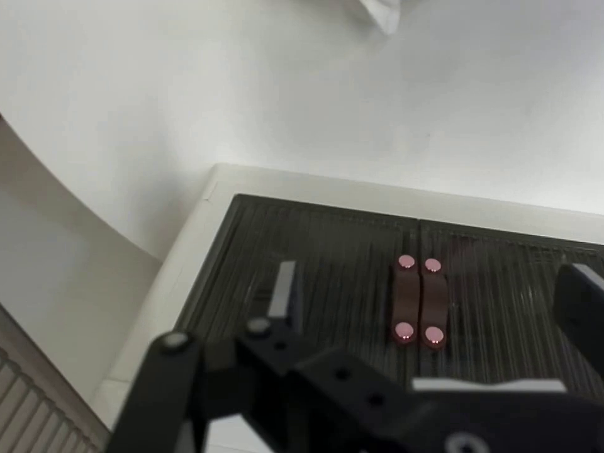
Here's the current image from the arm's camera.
[request] The surface at <218, 215> vs the surface at <134, 194>, which is nearer the lens?
[reply] The surface at <218, 215>.
[request] Estimate depth: the surface at <298, 340>. Use cm.
[reply] 11.1 cm.
[request] the surface at <85, 343> or the surface at <380, 144> nearer to camera
[reply] The surface at <380, 144>.
[request] Based on this photo, what's the distance between the surface at <218, 215> and the surface at <228, 221> in cm?
[reply] 1.2 cm.
[request] distance the surface at <134, 194> and the surface at <85, 343>
Use cm.
[reply] 25.8 cm.
[request] Guess how far the surface at <228, 221> is from the lens. Use cm.
[reply] 45.9 cm.
[request] Camera distance of the surface at <29, 82> in cm?
[reply] 50.9 cm.
